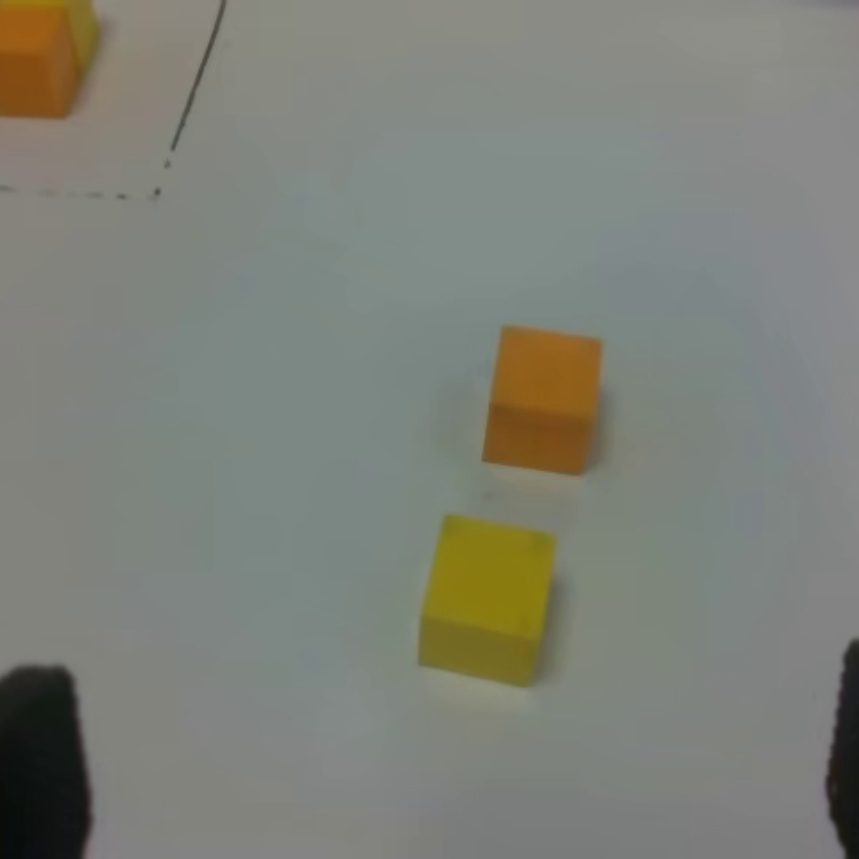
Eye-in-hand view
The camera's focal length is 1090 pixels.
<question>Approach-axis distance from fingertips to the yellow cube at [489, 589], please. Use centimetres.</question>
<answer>Roughly 21.5 cm.</answer>
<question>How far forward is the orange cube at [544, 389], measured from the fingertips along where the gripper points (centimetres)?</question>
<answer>Roughly 29.0 cm.</answer>
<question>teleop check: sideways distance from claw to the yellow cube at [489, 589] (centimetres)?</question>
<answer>3.0 cm to the right.</answer>
